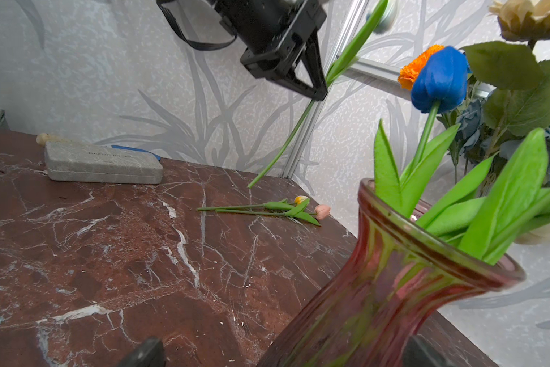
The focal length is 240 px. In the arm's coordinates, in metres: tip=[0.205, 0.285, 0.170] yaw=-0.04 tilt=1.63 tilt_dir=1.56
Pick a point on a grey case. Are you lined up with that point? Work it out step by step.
Grey case: at (103, 167)
Going straight down, the gripper lands: below the image
Gap right in the image: about -0.259 m
Gap up in the image: about 0.328 m
Image right, in the arm's axes = (cos(yaw), sin(yaw)) = (cos(-0.04), sin(-0.04)) = (0.999, -0.040)
Image up, in the arm's axes = (-sin(yaw), cos(yaw)) = (0.040, 0.999)
Move = gap right * image right + gap up * image up = -0.259 * (0.999, -0.040) + 0.328 * (0.040, 0.999) = (-0.246, 0.338) m
New position = tip + move = (0.205, 0.285) + (-0.246, 0.338) = (-0.041, 0.623) m
Distance to move = sqrt((-0.246)^2 + 0.338^2) = 0.418 m
Lined up (within 0.02 m)? 0.418 >= 0.02, so no
